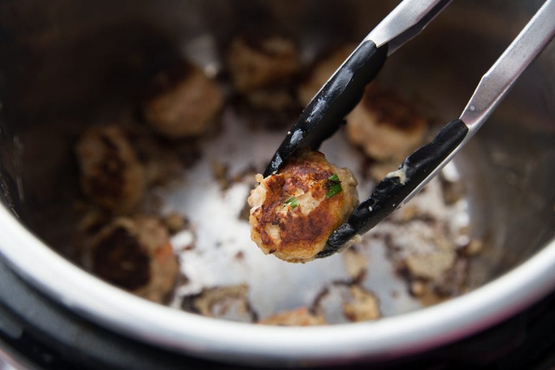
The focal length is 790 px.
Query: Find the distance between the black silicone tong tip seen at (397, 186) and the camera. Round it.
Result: The black silicone tong tip seen at (397, 186) sits about 28 cm away.
